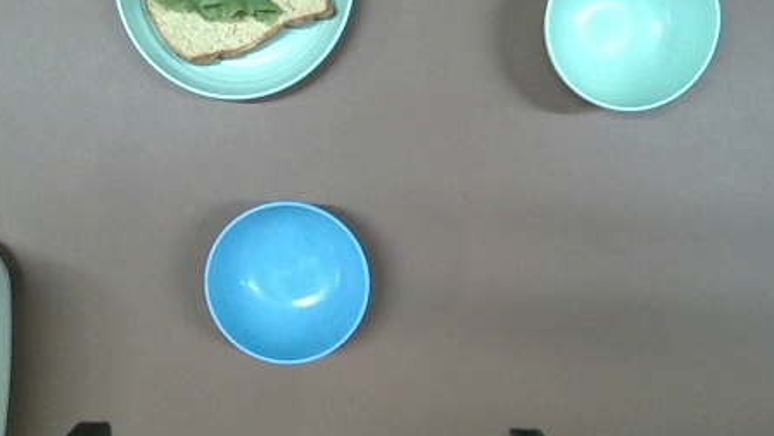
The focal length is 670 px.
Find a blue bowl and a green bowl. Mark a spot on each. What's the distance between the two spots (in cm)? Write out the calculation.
Blue bowl: at (287, 274), depth ≈ 59.0 cm
Green bowl: at (633, 6), depth ≈ 55.2 cm
Offset across the image ≈ 36.7 cm
Depth offset = 59.0 - 55.2 = 3.8 cm
Total distance = √(offset across the image² + depth offset²) = √(36.7² + 3.8²) = 36.9 cm
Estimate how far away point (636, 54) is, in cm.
55.7
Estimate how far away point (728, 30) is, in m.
0.563
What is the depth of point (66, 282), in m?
0.606
